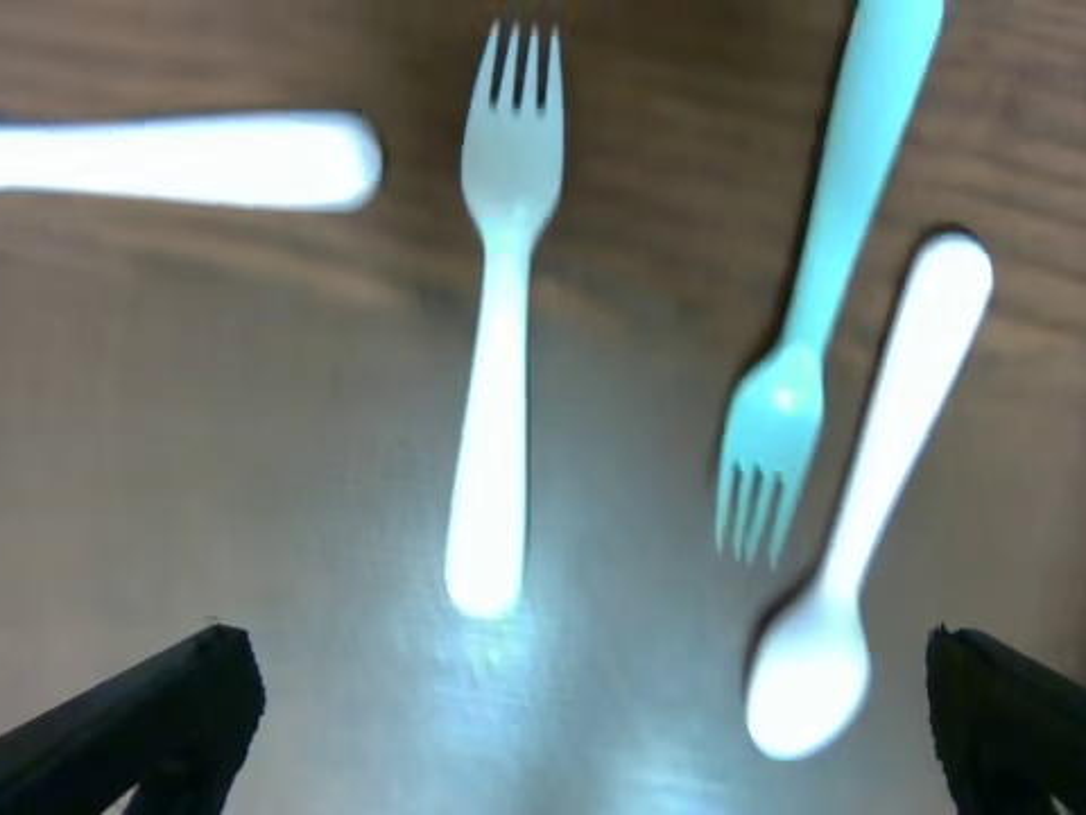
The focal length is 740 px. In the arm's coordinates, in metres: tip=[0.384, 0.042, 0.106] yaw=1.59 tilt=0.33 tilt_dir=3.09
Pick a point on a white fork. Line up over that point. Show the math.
White fork: at (516, 132)
Going straight down, the gripper lands at: (572, 474)
Gap right in the image ≈ -0.014 m
Gap up in the image ≈ 0.092 m
Image right, in the arm's axes = (cos(yaw), sin(yaw)) = (cos(1.59), sin(1.59)) = (-0.019, 1.000)
Image up, in the arm's axes = (-sin(yaw), cos(yaw)) = (-1.000, -0.019)
Move = gap right × image right + gap up × image up = -0.014 × (-0.019, 1.000) + 0.092 × (-1.000, -0.019) = (-0.092, -0.016) m
Goal = tip + move = (0.384, 0.042) + (-0.092, -0.016) = (0.292, 0.026) m
Distance to move = √((-0.092)² + (-0.016)²) = 0.093 m
Lined up before the move (within 0.02 m)? 0.093 ≥ 0.02, so no
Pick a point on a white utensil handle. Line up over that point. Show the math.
White utensil handle: at (485, 512)
Going straight down, the gripper lands at: (572, 474)
Gap right in the image ≈ -0.024 m
Gap up in the image ≈ -0.011 m
Image right, in the arm's axes = (cos(yaw), sin(yaw)) = (cos(1.59), sin(1.59)) = (-0.019, 1.000)
Image up, in the arm's axes = (-sin(yaw), cos(yaw)) = (-1.000, -0.019)
Move = gap right × image right + gap up × image up = -0.024 × (-0.019, 1.000) + (-0.011) × (-1.000, -0.019) = (0.011, -0.024) m
Goal = tip + move = (0.384, 0.042) + (0.011, -0.024) = (0.395, 0.018) m
Distance to move = √(0.011² + (-0.024)²) = 0.026 m
Lined up before the move (within 0.02 m)? 0.026 ≥ 0.02, so no
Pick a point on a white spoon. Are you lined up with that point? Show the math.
White spoon: at (813, 659)
Going straight down, the gripper lands at: (572, 474)
Gap right in the image ≈ 0.072 m
Gap up in the image ≈ -0.055 m
Image right, in the arm's axes = (cos(yaw), sin(yaw)) = (cos(1.59), sin(1.59)) = (-0.019, 1.000)
Image up, in the arm's axes = (-sin(yaw), cos(yaw)) = (-1.000, -0.019)
Move = gap right × image right + gap up × image up = 0.072 × (-0.019, 1.000) + (-0.055) × (-1.000, -0.019) = (0.054, 0.073) m
Goal = tip + move = (0.384, 0.042) + (0.054, 0.073) = (0.438, 0.115) m
Distance to move = √(0.054² + 0.073²) = 0.091 m
Lined up (within 0.02 m)? 0.091 ≥ 0.02, so no
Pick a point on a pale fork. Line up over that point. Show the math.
Pale fork: at (777, 404)
Going straight down, the gripper lands at: (572, 474)
Gap right in the image ≈ 0.057 m
Gap up in the image ≈ 0.021 m
Image right, in the arm's axes = (cos(yaw), sin(yaw)) = (cos(1.59), sin(1.59)) = (-0.019, 1.000)
Image up, in the arm's axes = (-sin(yaw), cos(yaw)) = (-1.000, -0.019)
Move = gap right × image right + gap up × image up = 0.057 × (-0.019, 1.000) + 0.021 × (-1.000, -0.019) = (-0.022, 0.057) m
Goal = tip + move = (0.384, 0.042) + (-0.022, 0.057) = (0.362, 0.099) m
Distance to move = √((-0.022)² + 0.057²) = 0.061 m
Lined up before the move (within 0.02 m)? 0.061 ≥ 0.02, so no
